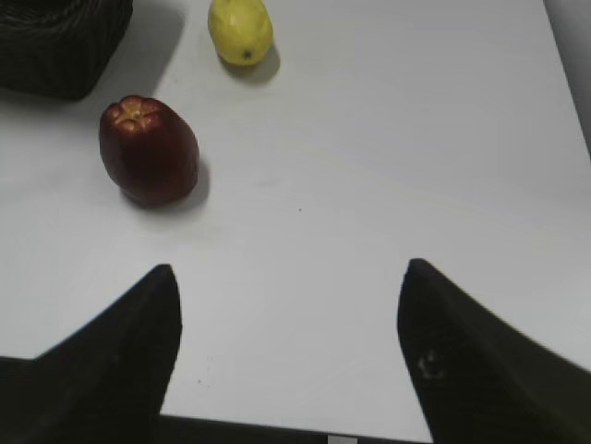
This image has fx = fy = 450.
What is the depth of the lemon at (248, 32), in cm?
44.3
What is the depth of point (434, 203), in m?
0.394
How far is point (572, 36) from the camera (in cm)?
53.6
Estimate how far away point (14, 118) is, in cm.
43.1
